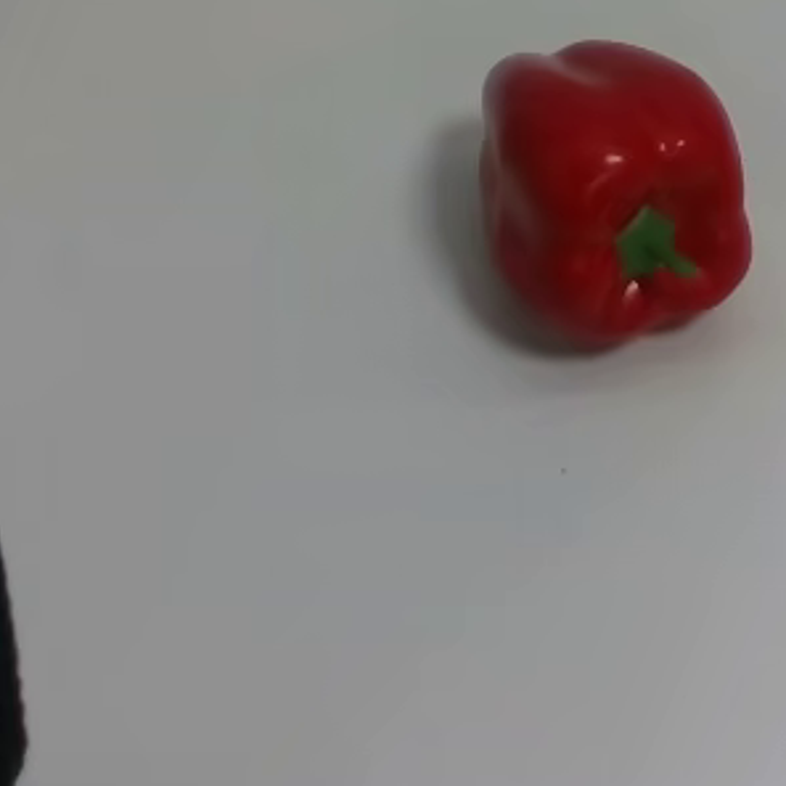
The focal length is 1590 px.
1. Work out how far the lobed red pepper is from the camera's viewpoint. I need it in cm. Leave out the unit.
41.4
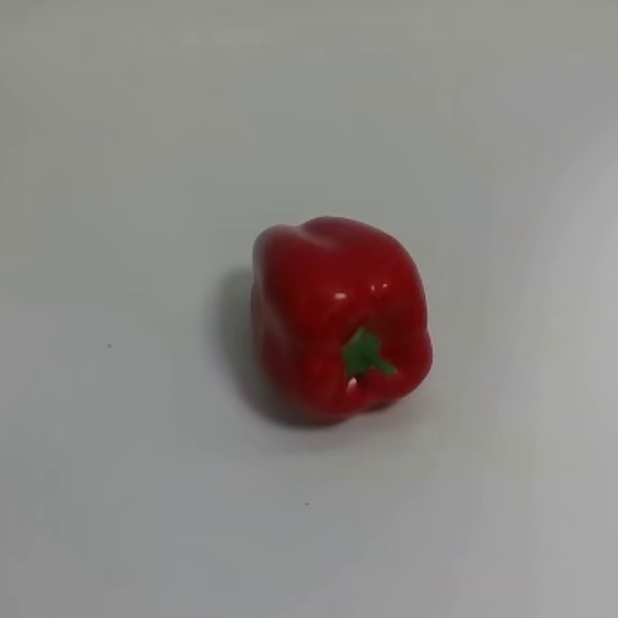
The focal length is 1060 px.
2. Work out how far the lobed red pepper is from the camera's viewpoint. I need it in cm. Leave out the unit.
41.4
